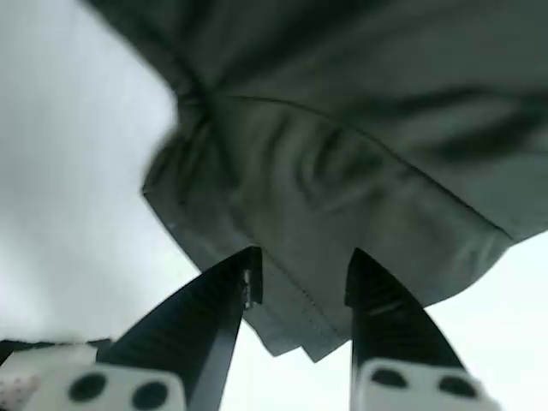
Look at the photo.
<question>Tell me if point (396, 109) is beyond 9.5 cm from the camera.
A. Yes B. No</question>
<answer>A</answer>
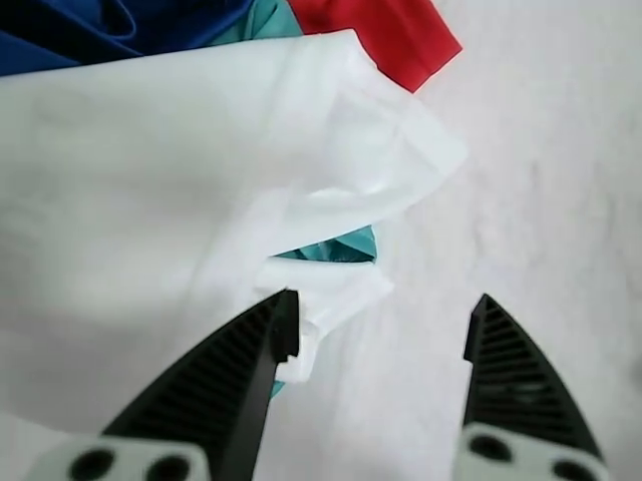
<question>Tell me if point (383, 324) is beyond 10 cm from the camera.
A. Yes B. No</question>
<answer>A</answer>
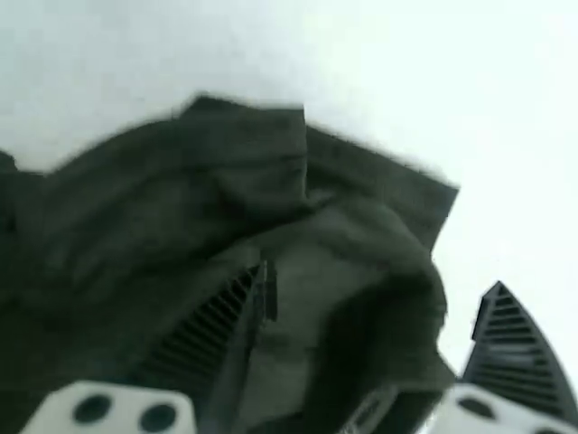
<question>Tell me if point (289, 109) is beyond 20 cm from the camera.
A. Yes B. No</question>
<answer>B</answer>
